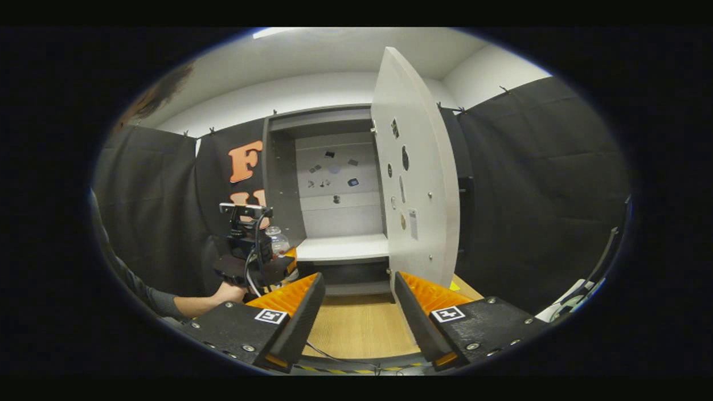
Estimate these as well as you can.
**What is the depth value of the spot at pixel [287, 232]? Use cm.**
roughly 65.0 centimeters

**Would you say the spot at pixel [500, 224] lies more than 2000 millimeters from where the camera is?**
no

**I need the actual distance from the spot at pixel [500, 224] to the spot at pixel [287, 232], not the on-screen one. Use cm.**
roughly 123.3 centimeters

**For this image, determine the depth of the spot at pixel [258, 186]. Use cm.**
roughly 88.5 centimeters

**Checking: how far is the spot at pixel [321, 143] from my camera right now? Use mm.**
roughly 833 millimeters

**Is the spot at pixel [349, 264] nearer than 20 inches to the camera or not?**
no

